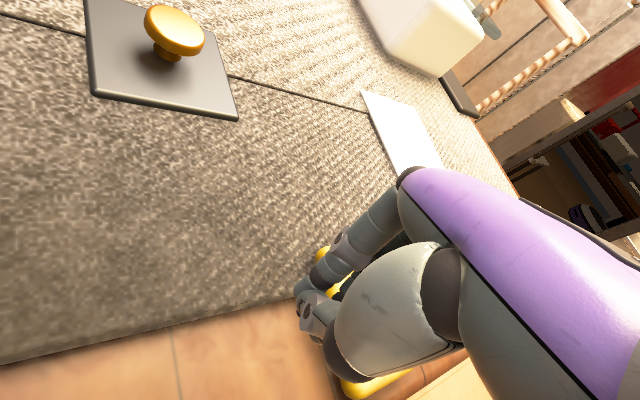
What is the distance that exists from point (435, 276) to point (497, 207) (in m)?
0.023

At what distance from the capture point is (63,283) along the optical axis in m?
0.213

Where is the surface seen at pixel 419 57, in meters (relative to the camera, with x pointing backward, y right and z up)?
(-0.804, 0.237, 0.339)

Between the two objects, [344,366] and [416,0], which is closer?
[344,366]

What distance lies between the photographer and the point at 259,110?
413 millimetres

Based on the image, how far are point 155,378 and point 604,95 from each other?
9.594 ft

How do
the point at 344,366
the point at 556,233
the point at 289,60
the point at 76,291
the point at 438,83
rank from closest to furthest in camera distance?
the point at 556,233 < the point at 344,366 < the point at 76,291 < the point at 289,60 < the point at 438,83

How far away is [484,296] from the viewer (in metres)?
0.066

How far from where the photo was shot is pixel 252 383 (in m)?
0.268

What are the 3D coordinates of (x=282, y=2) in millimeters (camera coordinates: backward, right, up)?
(-590, -65, 345)

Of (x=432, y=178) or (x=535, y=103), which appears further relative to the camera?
(x=535, y=103)

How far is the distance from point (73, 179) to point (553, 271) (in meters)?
0.291

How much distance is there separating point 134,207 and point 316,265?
176 millimetres

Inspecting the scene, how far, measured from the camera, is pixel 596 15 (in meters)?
1.883

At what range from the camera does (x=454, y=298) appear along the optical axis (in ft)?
0.244

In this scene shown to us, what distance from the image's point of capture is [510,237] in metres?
0.070

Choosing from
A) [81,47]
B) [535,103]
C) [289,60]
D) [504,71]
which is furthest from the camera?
[504,71]

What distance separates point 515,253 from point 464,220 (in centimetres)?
1.8

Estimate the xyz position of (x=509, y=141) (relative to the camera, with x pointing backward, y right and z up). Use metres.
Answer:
(-2.417, 1.354, 0.418)

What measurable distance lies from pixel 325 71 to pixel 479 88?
85.92 inches

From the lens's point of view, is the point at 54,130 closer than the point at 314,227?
Yes

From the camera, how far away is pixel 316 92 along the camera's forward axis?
1.667 ft

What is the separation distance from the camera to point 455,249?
0.273 ft
